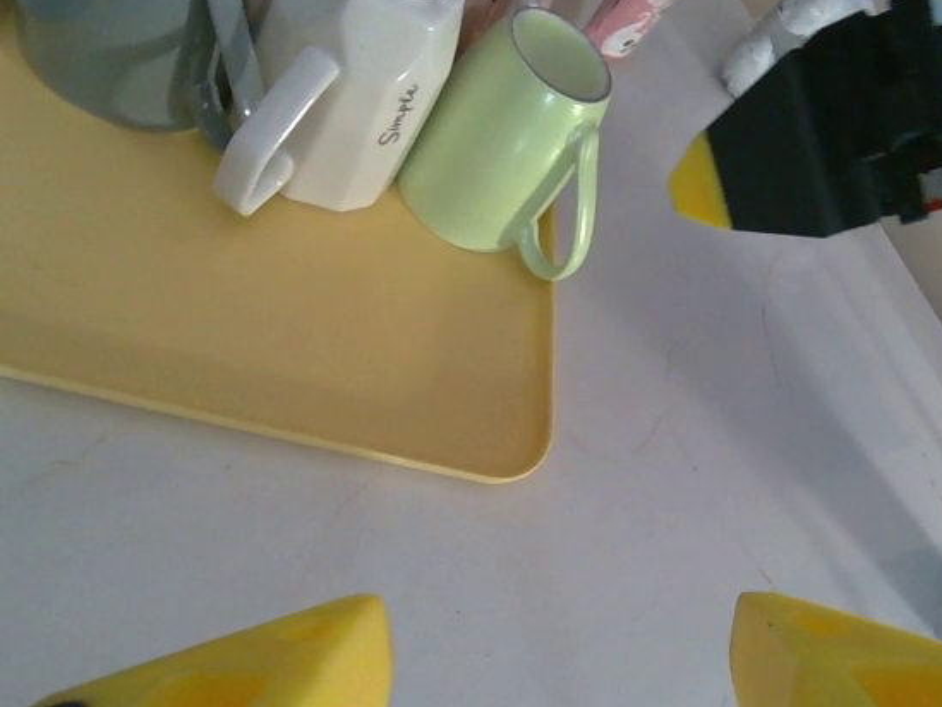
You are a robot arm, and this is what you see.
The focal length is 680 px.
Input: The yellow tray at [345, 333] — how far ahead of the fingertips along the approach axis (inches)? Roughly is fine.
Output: 8 inches.
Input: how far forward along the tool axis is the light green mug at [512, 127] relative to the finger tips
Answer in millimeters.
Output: 253 millimeters.
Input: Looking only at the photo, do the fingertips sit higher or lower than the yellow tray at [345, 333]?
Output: Lower.
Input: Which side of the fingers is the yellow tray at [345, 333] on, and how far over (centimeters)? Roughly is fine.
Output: Left by 10 centimeters.
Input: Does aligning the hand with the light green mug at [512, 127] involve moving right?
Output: No.
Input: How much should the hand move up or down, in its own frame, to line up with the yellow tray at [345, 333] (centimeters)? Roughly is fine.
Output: Down by 4 centimeters.
